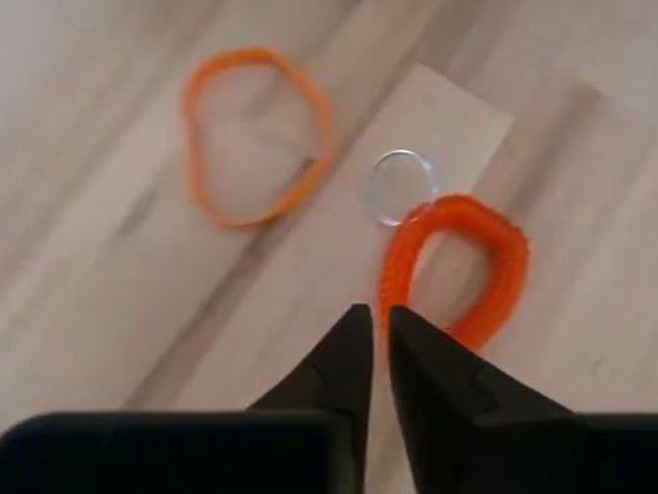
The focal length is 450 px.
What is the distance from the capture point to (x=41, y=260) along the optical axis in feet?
0.50

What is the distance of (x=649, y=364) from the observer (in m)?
0.14

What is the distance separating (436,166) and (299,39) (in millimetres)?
69

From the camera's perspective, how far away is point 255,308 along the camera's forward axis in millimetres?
147

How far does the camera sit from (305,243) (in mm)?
150

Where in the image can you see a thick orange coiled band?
(459, 268)

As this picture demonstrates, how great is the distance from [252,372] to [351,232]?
0.06 metres

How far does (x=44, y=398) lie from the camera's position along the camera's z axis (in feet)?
0.47

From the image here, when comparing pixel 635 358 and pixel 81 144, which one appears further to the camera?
pixel 81 144

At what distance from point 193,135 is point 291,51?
47 mm

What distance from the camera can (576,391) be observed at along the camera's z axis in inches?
5.43

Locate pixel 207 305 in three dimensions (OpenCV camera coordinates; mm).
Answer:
(-40, 19, 148)

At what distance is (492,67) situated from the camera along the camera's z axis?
0.519 feet

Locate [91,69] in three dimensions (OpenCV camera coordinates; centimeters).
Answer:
(-8.7, -6.5, 16.5)

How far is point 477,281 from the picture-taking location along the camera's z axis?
0.469ft

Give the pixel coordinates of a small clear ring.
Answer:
[398,185]

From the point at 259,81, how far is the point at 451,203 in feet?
0.27
